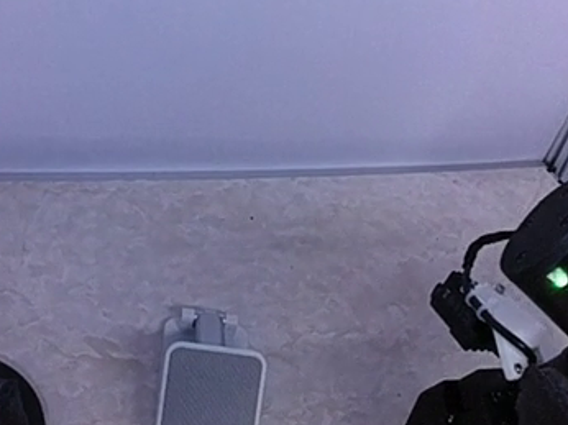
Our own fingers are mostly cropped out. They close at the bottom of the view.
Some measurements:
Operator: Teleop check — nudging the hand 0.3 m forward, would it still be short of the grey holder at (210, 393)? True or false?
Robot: false
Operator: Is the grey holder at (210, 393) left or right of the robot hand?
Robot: Left, no doubt.
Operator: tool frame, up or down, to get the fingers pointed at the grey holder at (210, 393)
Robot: The gripper should go down.
